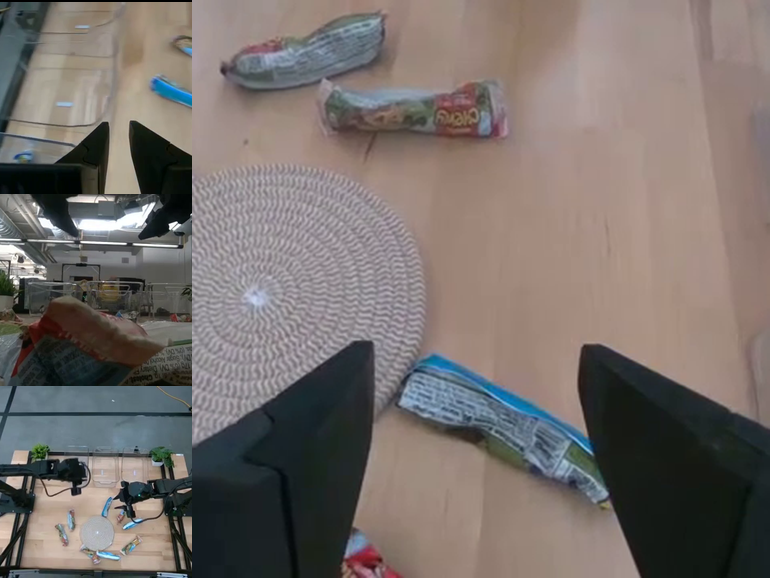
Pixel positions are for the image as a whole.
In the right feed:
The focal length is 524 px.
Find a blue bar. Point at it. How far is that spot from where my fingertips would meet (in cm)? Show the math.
Where the fingertips would meet: pixel (479, 377), depth ≈ 10.9 cm
Blue bar: pixel (502, 421), depth ≈ 25.8 cm
Ahead = object depth - fingertip depth = 25.8 - 10.9 = 14.9 cm
Right of the fingertips ≈ 2.6 cm
Down from the fingertips ≈ 4.7 cm
Total distance = √(ahead² + right² + down²) = √(14.9² + 2.6² + 4.7²) = 15.8 cm
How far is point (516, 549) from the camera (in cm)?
25.2
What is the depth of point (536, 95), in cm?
39.0
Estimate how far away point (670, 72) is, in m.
0.401
